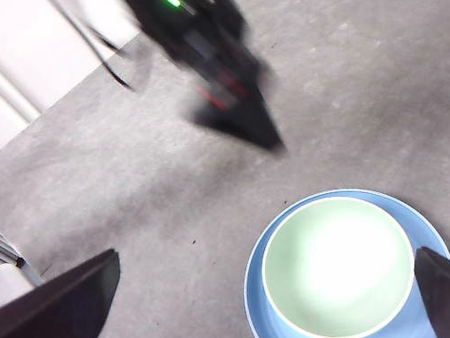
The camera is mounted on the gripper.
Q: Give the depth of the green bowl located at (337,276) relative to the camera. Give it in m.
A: 0.408 meters.
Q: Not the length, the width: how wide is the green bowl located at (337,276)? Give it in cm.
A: 13.8 centimeters.
